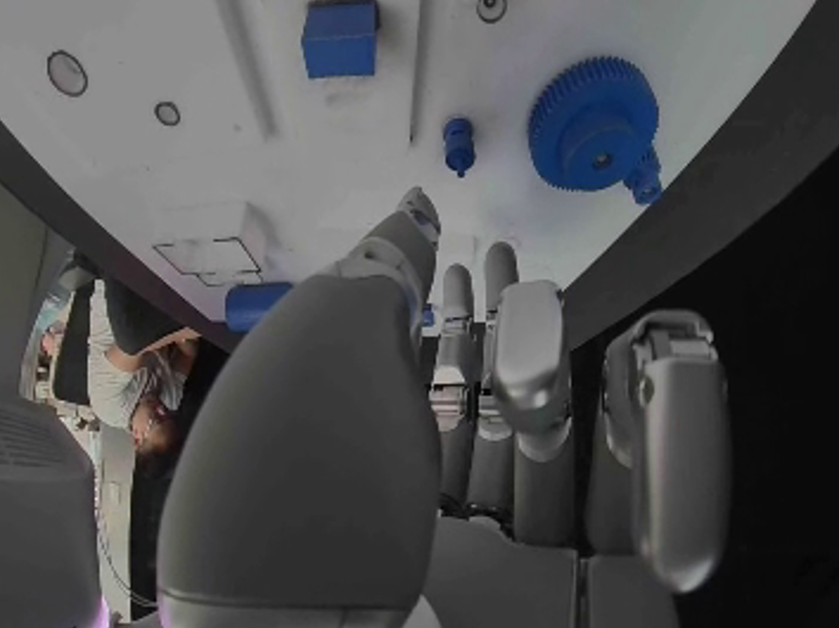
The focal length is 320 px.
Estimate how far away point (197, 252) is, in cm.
18.0
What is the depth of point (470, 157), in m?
0.131
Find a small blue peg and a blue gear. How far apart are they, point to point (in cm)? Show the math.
Small blue peg: pixel (458, 141), depth: about 13.0 cm
Blue gear: pixel (591, 124), depth: about 10.6 cm
Difference in the image plane: about 5.1 cm
Depth difference = 13.0 - 10.6 = 2.4 cm
Straight-line distance = sqrt(difference in the image plane^2 + depth difference^2) = sqrt(5.1^2 + 2.4^2) = 5.6 cm
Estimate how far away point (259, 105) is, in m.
0.116
